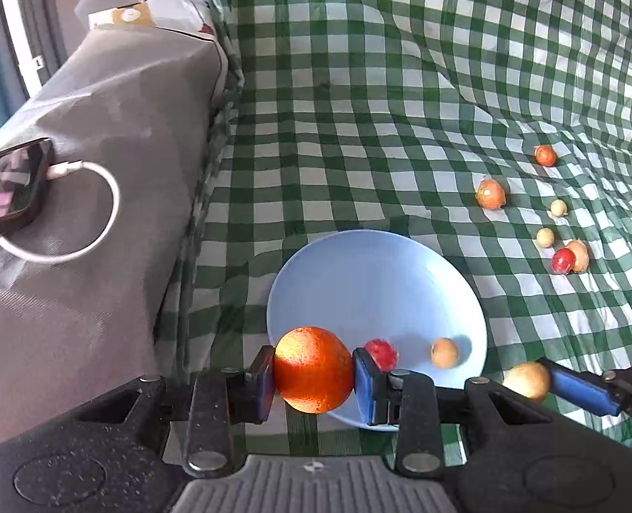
pixel <546, 39> depth from viewpoint: 52 centimeters
depth of pixel <209, 279>: 33 centimeters
estimated depth of pixel <568, 46>: 51 centimeters
sensor-to-pixel <43, 138> distance: 19 centimeters
pixel <170, 70> distance to camera: 32 centimeters
estimated depth of pixel <325, 437>: 26 centimeters
